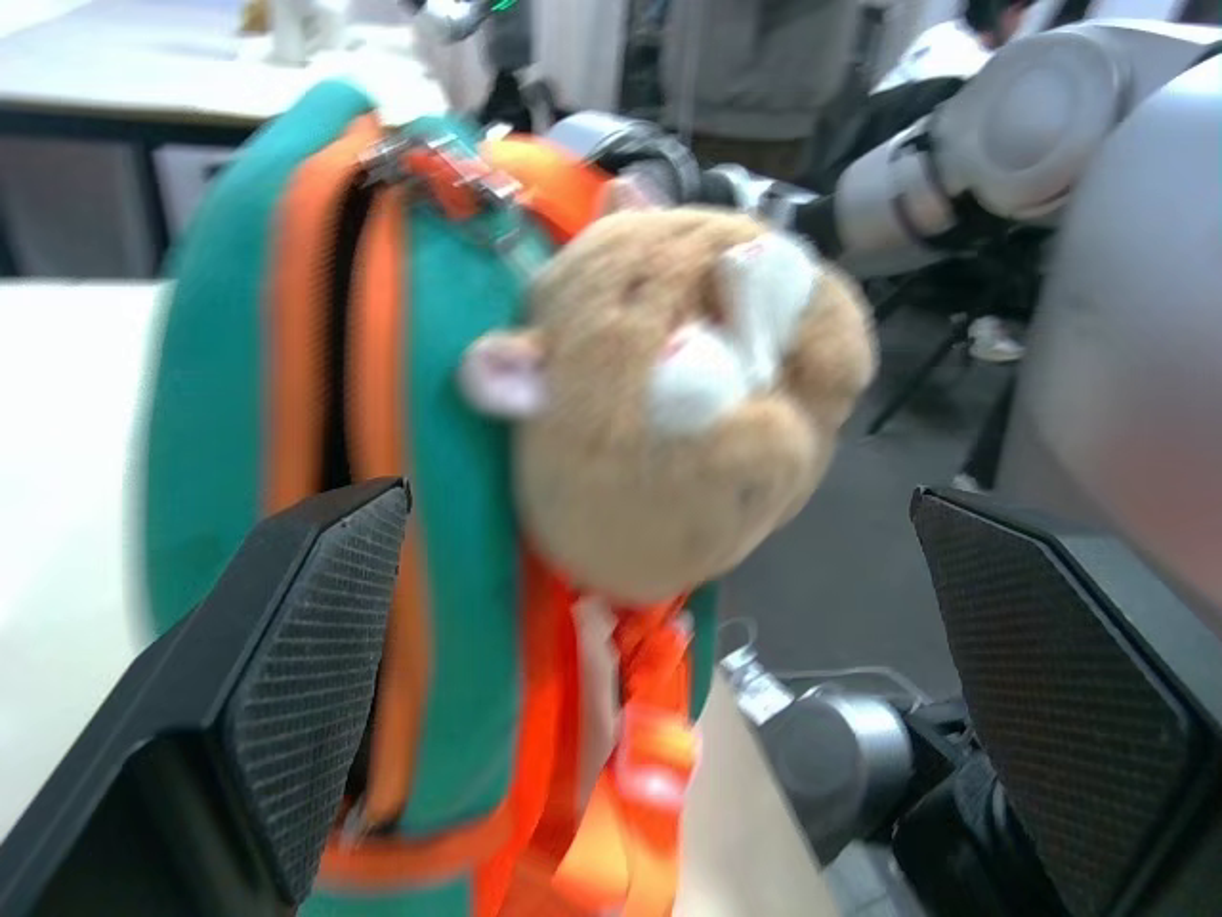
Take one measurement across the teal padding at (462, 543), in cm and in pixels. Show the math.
True size ≈ 12.6 cm
Endpoints: (460, 822), (465, 224)
Size in the image = √((465 - 460)² + (822 - 224)²) = 598 px
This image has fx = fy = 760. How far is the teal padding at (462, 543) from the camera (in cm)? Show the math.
Distance = focal length × true size / size in the image = 760 × 12.6 / 598 = 16.0 cm
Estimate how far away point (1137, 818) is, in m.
0.061
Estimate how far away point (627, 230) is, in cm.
15.5
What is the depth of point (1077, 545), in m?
0.074
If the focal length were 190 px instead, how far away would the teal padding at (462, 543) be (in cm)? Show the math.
Distance = focal length × true size / size in the image = 190 × 12.6 / 598 = 4.0 cm
